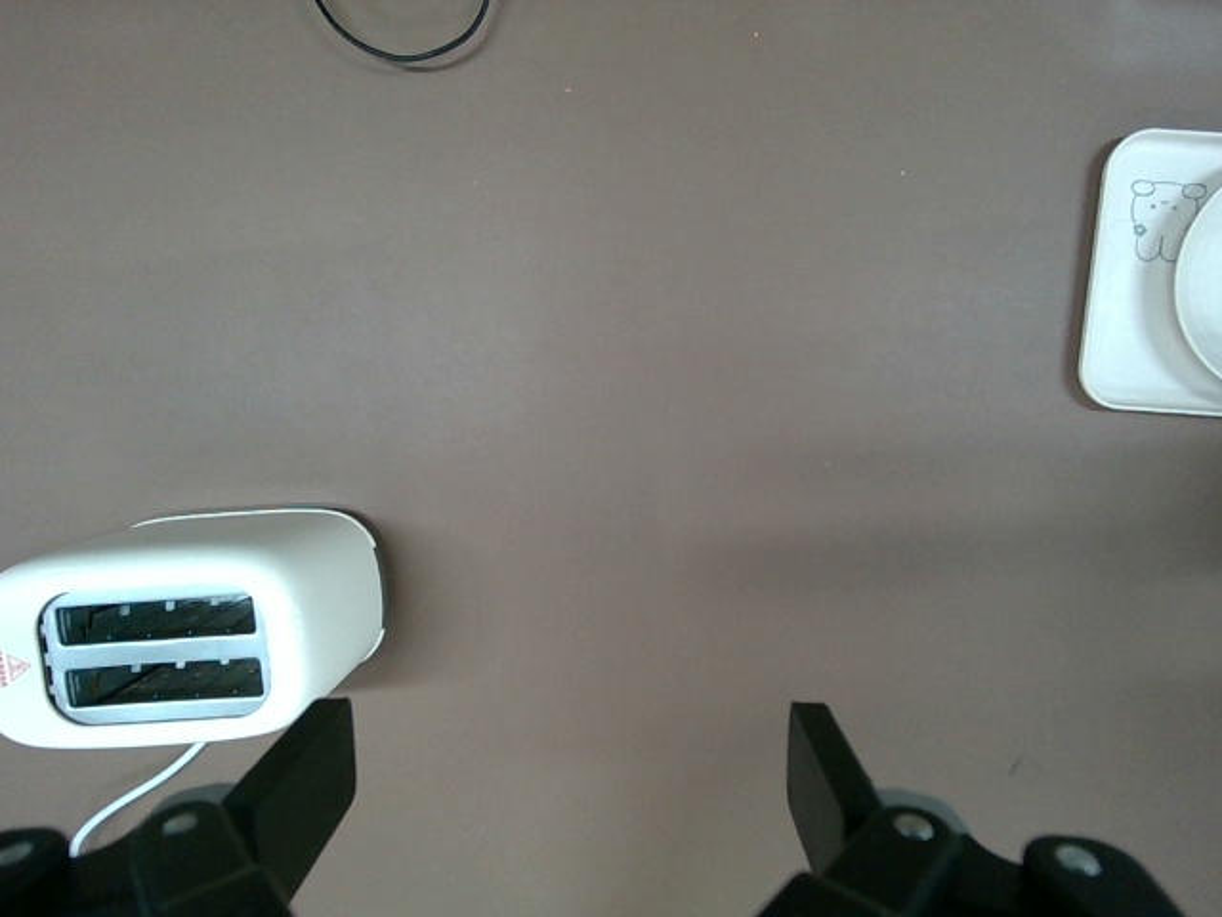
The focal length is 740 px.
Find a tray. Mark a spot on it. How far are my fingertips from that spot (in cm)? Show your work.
Where the fingertips would meet: pixel (570, 746), depth ≈ 16.4 cm
Tray: pixel (1138, 363), depth ≈ 60.0 cm
Forward = object depth - fingertip depth = 60.0 - 16.4 = 43.6 cm
Right of the fingertips ≈ 43.7 cm
Down from the fingertips ≈ -14.6 cm
Straight-line distance = sqrt(forward^2 + right^2 + down^2) = sqrt(43.6^2 + 43.7^2 + (-14.6)^2) = 63.4 cm
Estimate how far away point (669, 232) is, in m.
0.60
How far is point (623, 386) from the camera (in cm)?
61.2
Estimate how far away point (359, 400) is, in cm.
61.4
